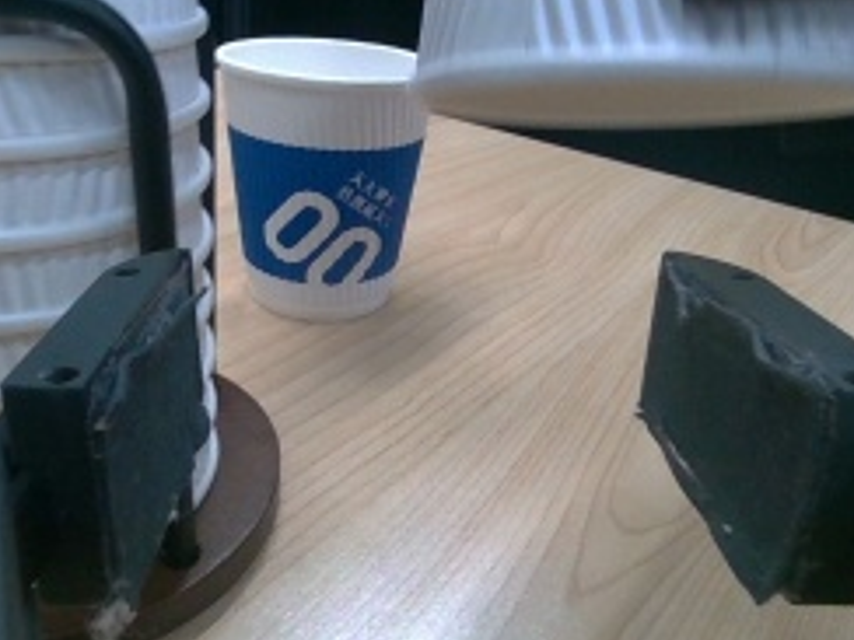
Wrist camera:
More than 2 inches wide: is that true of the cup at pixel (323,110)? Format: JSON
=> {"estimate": true}
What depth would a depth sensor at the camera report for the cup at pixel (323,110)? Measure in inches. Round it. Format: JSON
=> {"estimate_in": 9}
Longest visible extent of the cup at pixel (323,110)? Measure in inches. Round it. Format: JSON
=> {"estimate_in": 4}
